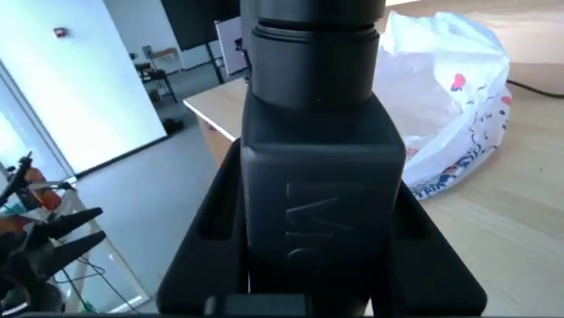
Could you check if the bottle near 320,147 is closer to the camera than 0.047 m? No.
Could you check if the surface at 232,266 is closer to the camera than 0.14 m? Yes.
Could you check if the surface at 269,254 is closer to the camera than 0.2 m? Yes.
